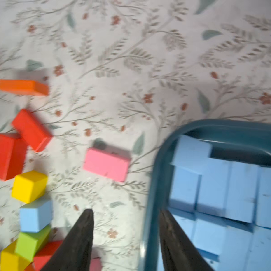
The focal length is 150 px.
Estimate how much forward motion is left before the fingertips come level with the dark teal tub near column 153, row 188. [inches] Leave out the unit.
1.5
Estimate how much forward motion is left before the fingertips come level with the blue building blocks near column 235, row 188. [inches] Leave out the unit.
2.5
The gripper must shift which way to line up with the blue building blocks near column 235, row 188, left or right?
right
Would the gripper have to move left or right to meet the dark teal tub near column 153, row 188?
right
